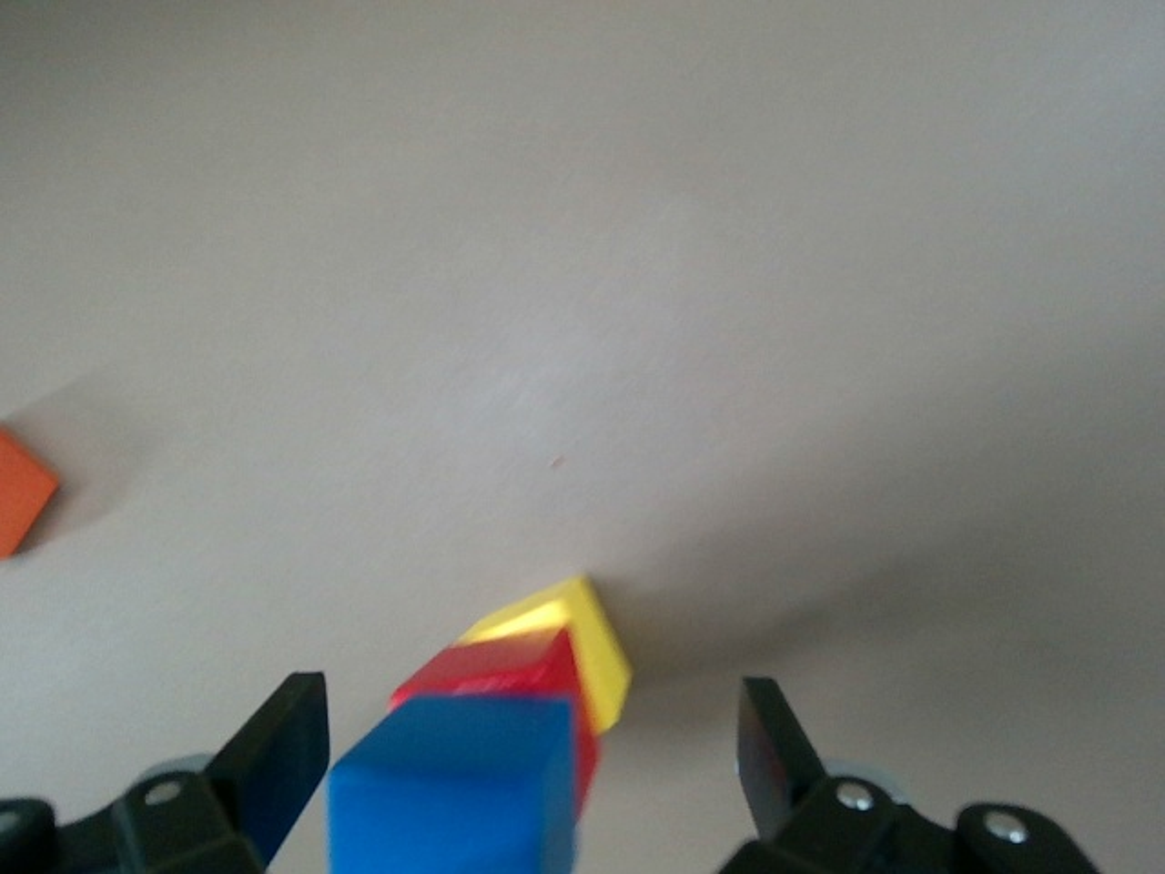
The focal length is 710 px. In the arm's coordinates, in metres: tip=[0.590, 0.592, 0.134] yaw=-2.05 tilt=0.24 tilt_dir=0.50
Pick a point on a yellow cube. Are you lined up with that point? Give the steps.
Yellow cube: pixel (568, 605)
Going straight down, the gripper lands at: (623, 584)
Error right in the picture ≈ -0.018 m
Error up in the picture ≈ -0.003 m
Picture right, in the arm's axes = (cos(yaw), sin(yaw)) = (cos(-2.05), sin(-2.05)) = (-0.461, -0.887)
Picture up, in the arm's axes = (-sin(yaw), cos(yaw)) = (0.887, -0.461)
Move = error right · picture right + error up · picture up = -0.018 · (-0.461, -0.887) + (-0.003) · (0.887, -0.461) = (0.006, 0.017) m
New position = tip + move = (0.590, 0.592) + (0.006, 0.017) = (0.596, 0.609) m
Length of the move = √(0.006² + 0.017²) = 0.018 m
Lined up (within 0.02 m)? 0.018 < 0.02, so yes
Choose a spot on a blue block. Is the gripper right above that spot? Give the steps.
Blue block: pixel (459, 787)
Going straight down, the gripper lands at: (623, 584)
Error right in the picture ≈ -0.012 m
Error up in the picture ≈ -0.012 m
Picture right, in the arm's axes = (cos(yaw), sin(yaw)) = (cos(-2.05), sin(-2.05)) = (-0.461, -0.887)
Picture up, in the arm's axes = (-sin(yaw), cos(yaw)) = (0.887, -0.461)
Move = error right · picture right + error up · picture up = -0.012 · (-0.461, -0.887) + (-0.012) · (0.887, -0.461) = (-0.005, 0.016) m
New position = tip + move = (0.590, 0.592) + (-0.005, 0.016) = (0.585, 0.608) m
Length of the move = √((-0.005)² + 0.016²) = 0.017 m
Lined up (within 0.02 m)? 0.017 < 0.02, so yes
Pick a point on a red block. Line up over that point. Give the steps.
Red block: pixel (532, 663)
Going straight down, the gripper lands at: (623, 584)
Error right in the picture ≈ -0.016 m
Error up in the picture ≈ -0.007 m
Picture right, in the arm's axes = (cos(yaw), sin(yaw)) = (cos(-2.05), sin(-2.05)) = (-0.461, -0.887)
Picture up, in the arm's axes = (-sin(yaw), cos(yaw)) = (0.887, -0.461)
Move = error right · picture right + error up · picture up = -0.016 · (-0.461, -0.887) + (-0.007) · (0.887, -0.461) = (0.001, 0.017) m
New position = tip + move = (0.590, 0.592) + (0.001, 0.017) = (0.591, 0.609) m
Length of the move = √(0.001² + 0.017²) = 0.017 m
Lined up before the move (within 0.02 m)? 0.017 < 0.02, so yes
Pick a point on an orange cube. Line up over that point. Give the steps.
Orange cube: pixel (26, 481)
Going straight down, the gripper lands at: (623, 584)
Error right in the picture ≈ -0.286 m
Error up in the picture ≈ 0.045 m
Picture right, in the arm's axes = (cos(yaw), sin(yaw)) = (cos(-2.05), sin(-2.05)) = (-0.461, -0.887)
Picture up, in the arm's axes = (-sin(yaw), cos(yaw)) = (0.887, -0.461)
Move = error right · picture right + error up · picture up = -0.286 · (-0.461, -0.887) + 0.045 · (0.887, -0.461) = (0.172, 0.233) m
New position = tip + move = (0.590, 0.592) + (0.172, 0.233) = (0.762, 0.825) m
Length of the move = √(0.172² + 0.233²) = 0.290 m
Lined up before the move (within 0.02 m)? 0.290 ≥ 0.02, so no
